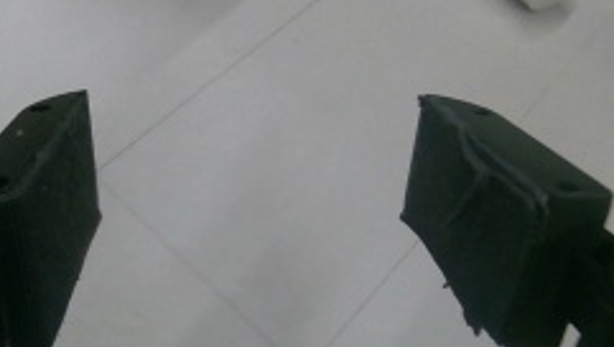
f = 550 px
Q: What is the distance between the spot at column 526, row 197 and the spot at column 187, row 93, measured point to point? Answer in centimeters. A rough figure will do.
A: ~14 centimeters.
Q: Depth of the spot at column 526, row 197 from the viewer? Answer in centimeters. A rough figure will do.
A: ~8 centimeters.
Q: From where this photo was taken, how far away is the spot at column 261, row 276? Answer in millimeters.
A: ~162 millimeters.
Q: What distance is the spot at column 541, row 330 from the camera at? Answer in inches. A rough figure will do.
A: ~4 inches.
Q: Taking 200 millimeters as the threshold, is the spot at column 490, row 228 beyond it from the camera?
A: No.
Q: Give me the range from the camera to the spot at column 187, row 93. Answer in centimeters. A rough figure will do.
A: ~20 centimeters.
